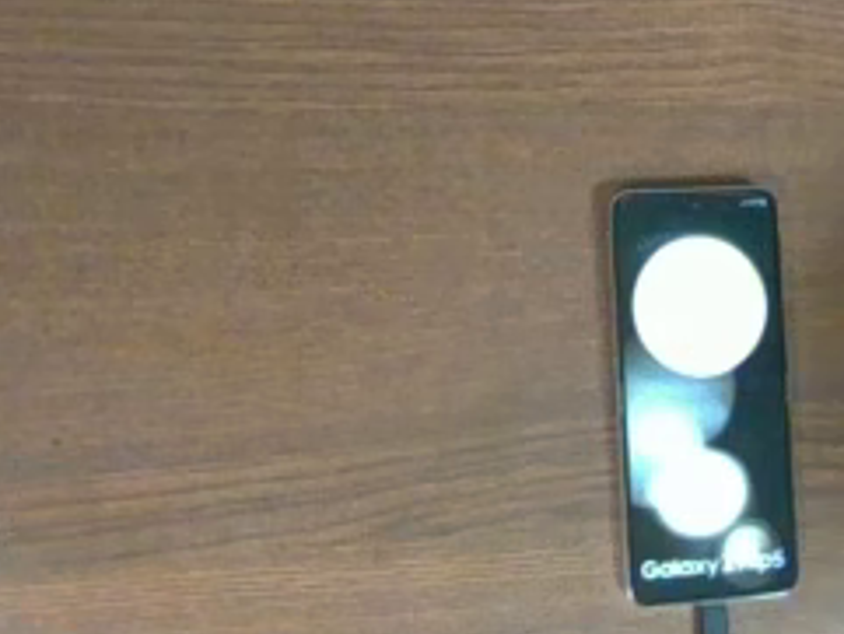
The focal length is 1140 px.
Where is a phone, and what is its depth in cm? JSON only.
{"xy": [709, 485], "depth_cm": 45.6}
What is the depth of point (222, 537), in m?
0.430
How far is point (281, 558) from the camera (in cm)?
43.2
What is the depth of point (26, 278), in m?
0.428
